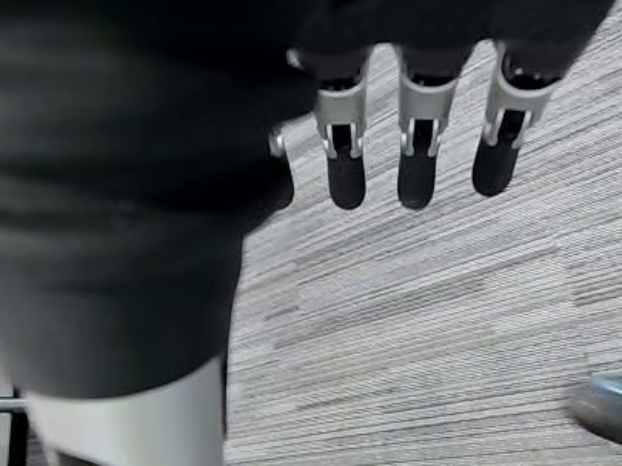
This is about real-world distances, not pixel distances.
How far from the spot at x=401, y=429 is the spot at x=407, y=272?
about 22.9 cm
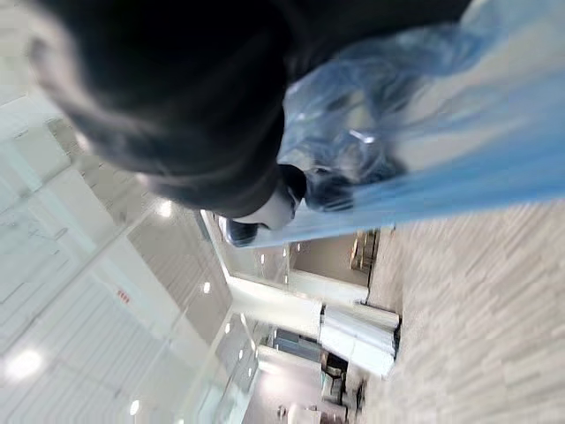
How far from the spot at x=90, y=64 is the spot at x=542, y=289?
about 156.6 cm
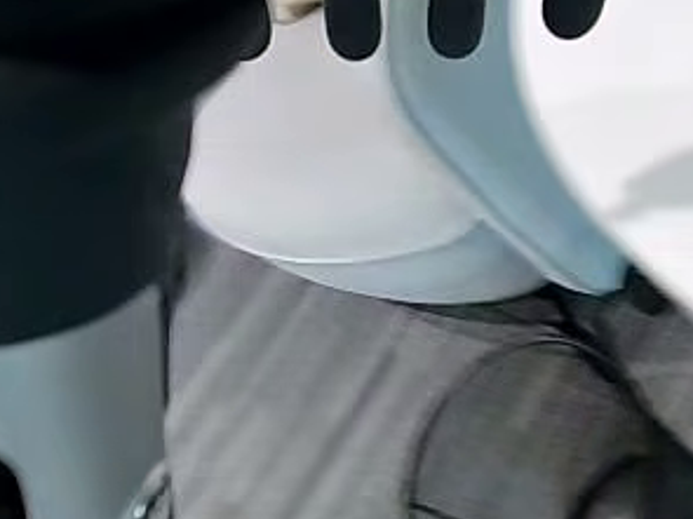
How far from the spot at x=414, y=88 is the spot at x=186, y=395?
about 92.8 cm
